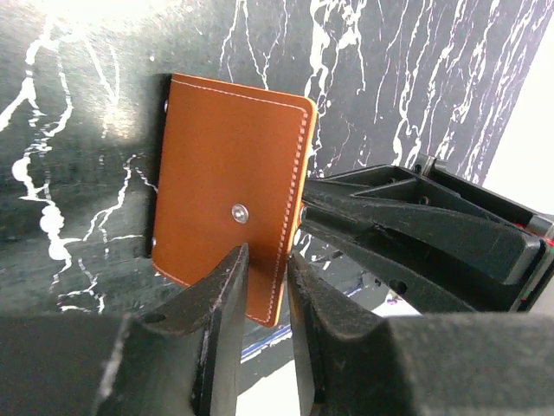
(1) Camera-to-point at [349, 87] range, in cm? Just the number.
Solution: 25.7
(2) Guess how far the point at [467, 98] is from the lens. Use cm. Just the number.
Solution: 42.0
(3) how far away is the point at [289, 190] from the point at [425, 294]
Use cm. Just the number.
Solution: 9.5
(4) How far are the point at [467, 98] and the point at [62, 88] from each other, in cm? Just the number.
Solution: 44.4
